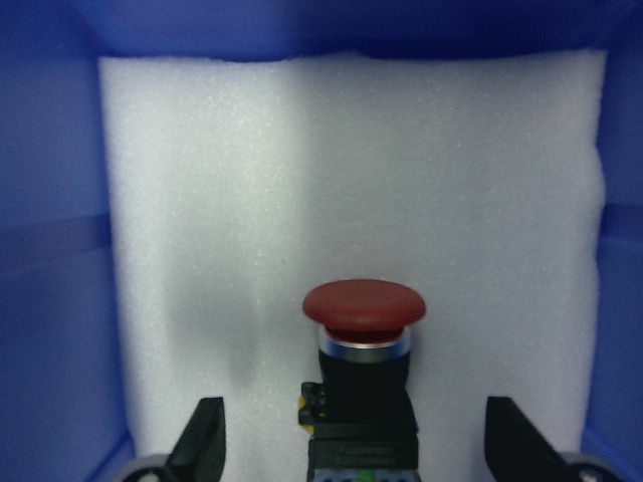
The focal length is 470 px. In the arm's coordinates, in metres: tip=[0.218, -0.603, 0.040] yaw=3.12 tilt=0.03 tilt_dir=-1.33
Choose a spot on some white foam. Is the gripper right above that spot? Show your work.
White foam: pixel (268, 181)
Spot straight below the gripper: (360, 409)
Gap right in the image ≈ -0.031 m
Gap up in the image ≈ 0.079 m
Image right, in the arm's axes = (cos(yaw), sin(yaw)) = (cos(3.12), sin(3.12)) = (-1.000, 0.022)
Image up, in the arm's axes = (-sin(yaw), cos(yaw)) = (-0.022, -1.000)
Move = gap right · image right + gap up · image up = -0.031 · (-1.000, 0.022) + 0.079 · (-0.022, -1.000) = (0.029, -0.080) m
Target = tip + move = (0.218, -0.603) + (0.029, -0.080) = (0.247, -0.683) m
Length of the move = √(0.029² + (-0.080)²) = 0.085 m
Lined up (within 0.02 m)? 0.085 ≥ 0.02, so no
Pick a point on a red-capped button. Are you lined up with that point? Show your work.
Red-capped button: pixel (358, 306)
Spot straight below the gripper: (360, 409)
Gap right in the image ≈ -0.002 m
Gap up in the image ≈ 0.041 m
Image right, in the arm's axes = (cos(yaw), sin(yaw)) = (cos(3.12), sin(3.12)) = (-1.000, 0.022)
Image up, in the arm's axes = (-sin(yaw), cos(yaw)) = (-0.022, -1.000)
Move = gap right · image right + gap up · image up = -0.002 · (-1.000, 0.022) + 0.041 · (-0.022, -1.000) = (0.001, -0.041) m
Target = tip + move = (0.218, -0.603) + (0.001, -0.041) = (0.219, -0.644) m
Length of the move = √(0.001² + (-0.041)²) = 0.041 m
Lined up (within 0.02 m)? 0.041 ≥ 0.02, so no
